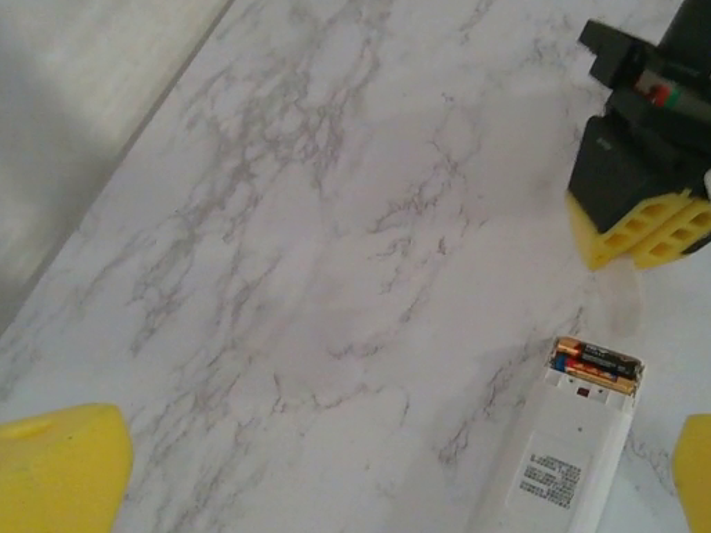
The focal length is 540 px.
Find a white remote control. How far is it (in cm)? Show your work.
Location: (558, 481)
Opposite edges: (503, 444), (611, 481)
Span in pixels = √((611 − 503)² + (481 − 444)²) = 114 px
True span ≈ 5.7 cm
Depth = focal length × true span ÷ span in pixels = 540 × 5.7 ÷ 114 = 27.0 cm
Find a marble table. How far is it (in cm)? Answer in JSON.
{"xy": [300, 219], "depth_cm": 44.8}
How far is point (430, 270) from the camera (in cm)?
38.0
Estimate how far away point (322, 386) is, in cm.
36.1
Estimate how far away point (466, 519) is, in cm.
29.1
